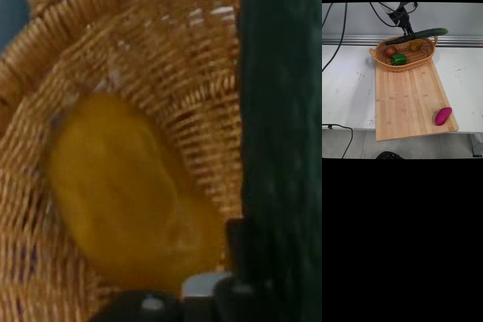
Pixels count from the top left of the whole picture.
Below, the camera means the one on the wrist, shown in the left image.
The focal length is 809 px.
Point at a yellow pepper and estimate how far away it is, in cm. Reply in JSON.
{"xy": [128, 195], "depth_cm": 33.6}
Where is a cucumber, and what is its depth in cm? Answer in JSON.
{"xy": [319, 36], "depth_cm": 14.6}
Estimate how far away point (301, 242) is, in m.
0.154
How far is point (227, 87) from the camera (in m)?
0.357
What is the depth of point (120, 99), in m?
0.352
